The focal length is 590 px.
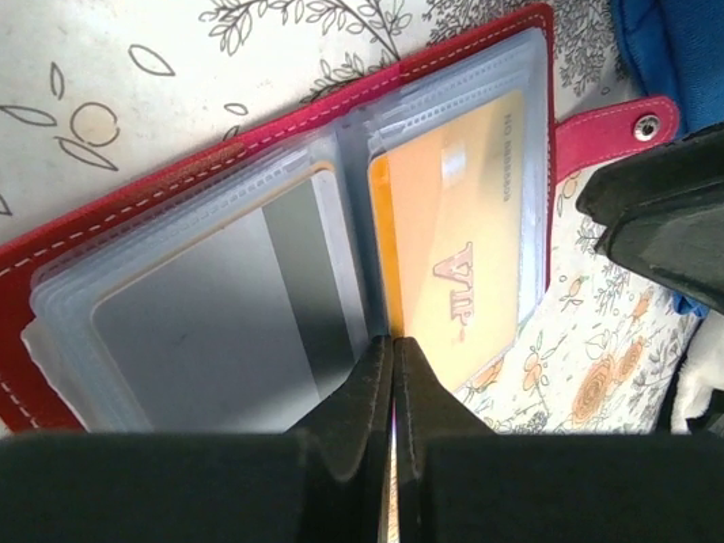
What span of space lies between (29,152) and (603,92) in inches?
7.07

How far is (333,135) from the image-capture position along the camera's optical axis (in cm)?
12.3

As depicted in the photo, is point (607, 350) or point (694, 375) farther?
point (694, 375)

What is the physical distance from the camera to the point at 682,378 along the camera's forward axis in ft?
1.310

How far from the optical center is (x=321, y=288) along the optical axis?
0.128 m

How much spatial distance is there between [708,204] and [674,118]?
9.6 cm

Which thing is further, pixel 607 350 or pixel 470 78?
pixel 607 350

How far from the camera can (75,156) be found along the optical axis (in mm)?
99

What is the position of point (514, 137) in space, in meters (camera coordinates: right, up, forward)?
(0.042, 0.036, 0.156)

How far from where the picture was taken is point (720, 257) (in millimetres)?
125

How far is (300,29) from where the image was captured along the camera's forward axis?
116 millimetres

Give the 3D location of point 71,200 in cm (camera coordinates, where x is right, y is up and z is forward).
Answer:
(-4.8, 1.2, 10.1)

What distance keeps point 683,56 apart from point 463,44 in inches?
3.84

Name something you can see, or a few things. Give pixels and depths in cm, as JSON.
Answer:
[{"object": "tan-yellow credit card", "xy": [458, 249], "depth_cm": 15.5}, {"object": "grey card", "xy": [207, 330], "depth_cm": 11.2}]

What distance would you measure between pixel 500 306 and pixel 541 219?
0.100 feet

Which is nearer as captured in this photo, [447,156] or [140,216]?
[140,216]

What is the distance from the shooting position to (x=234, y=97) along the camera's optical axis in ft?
0.369

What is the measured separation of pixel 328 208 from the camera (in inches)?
4.84
